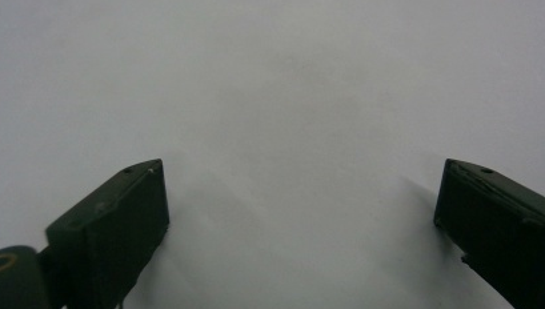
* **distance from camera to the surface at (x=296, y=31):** 13.7 cm
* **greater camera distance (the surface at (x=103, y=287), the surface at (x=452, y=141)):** the surface at (x=452, y=141)
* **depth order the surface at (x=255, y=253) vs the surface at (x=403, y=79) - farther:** the surface at (x=403, y=79)
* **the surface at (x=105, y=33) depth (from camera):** 13.9 cm
